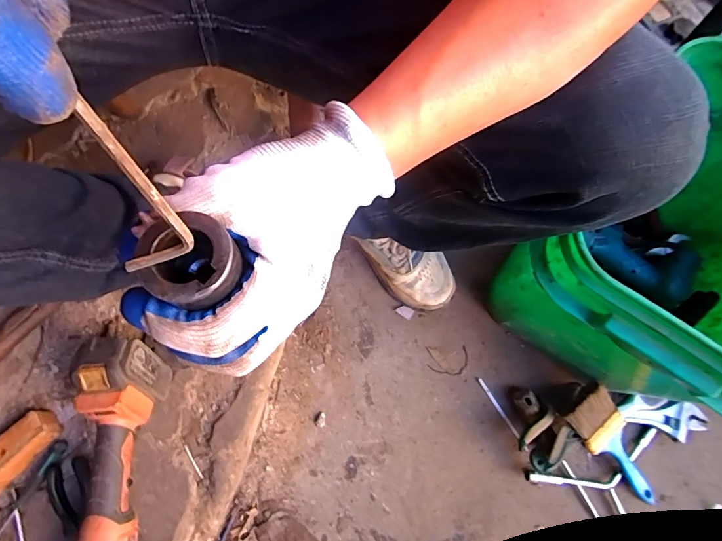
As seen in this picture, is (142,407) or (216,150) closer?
(142,407)

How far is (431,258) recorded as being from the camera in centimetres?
63.8

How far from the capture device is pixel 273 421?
2.074 feet

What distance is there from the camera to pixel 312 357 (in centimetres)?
65.7

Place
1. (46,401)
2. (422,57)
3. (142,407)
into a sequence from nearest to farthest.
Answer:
(422,57) < (142,407) < (46,401)

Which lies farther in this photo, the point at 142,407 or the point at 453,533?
the point at 453,533

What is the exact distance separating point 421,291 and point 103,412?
1.476ft

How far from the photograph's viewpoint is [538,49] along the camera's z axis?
0.210 meters

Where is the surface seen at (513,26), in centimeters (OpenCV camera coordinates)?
(7.8, -12.5, 20.7)

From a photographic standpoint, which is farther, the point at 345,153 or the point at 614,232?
the point at 614,232

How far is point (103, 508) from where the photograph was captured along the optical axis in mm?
470

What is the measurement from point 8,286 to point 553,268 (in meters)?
0.482

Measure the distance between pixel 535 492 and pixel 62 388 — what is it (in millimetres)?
716

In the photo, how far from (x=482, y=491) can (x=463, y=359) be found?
194 mm

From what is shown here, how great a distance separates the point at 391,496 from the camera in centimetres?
60.7

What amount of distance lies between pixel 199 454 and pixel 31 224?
391 millimetres

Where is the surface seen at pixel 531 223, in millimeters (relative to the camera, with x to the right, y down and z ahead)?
(136, -38, 323)

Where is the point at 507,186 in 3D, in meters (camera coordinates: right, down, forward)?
(0.103, -0.059, 0.284)

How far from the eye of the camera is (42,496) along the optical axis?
549 mm

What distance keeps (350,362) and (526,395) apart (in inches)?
10.68

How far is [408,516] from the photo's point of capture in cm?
60.0

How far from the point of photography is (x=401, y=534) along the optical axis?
1.955 feet

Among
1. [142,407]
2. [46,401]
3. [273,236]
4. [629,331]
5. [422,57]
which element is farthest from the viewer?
[46,401]
